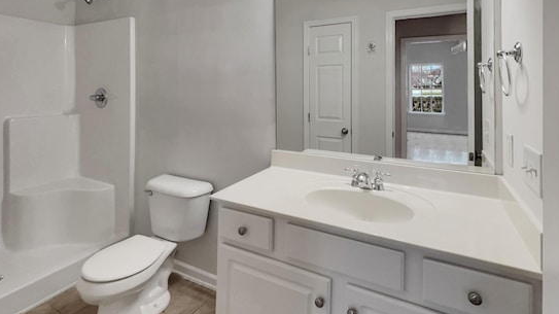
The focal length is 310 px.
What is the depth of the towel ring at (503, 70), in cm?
107.1
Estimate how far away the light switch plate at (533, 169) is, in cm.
81.1
